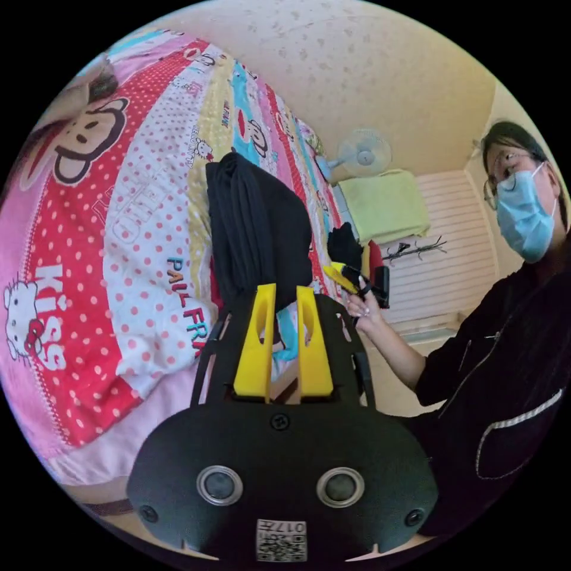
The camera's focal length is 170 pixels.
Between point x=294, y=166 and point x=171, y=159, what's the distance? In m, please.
0.666

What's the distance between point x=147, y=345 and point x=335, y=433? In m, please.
0.205

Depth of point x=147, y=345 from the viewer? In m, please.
0.146

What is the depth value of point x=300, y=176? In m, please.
0.719

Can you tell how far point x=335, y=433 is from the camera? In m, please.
0.042

